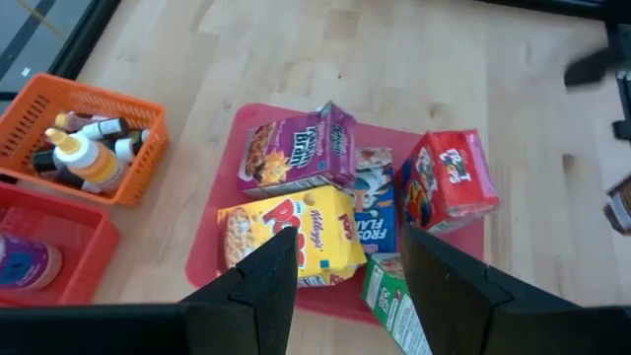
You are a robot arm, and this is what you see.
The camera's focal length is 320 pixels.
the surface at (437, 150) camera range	25.4 centimeters
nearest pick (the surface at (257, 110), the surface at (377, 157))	the surface at (377, 157)
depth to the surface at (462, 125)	40.6 centimeters
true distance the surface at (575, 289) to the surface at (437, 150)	24.1 centimeters
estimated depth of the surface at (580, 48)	46.4 centimeters
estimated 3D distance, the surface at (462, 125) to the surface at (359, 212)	19.8 centimeters
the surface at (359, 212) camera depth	31.6 centimeters
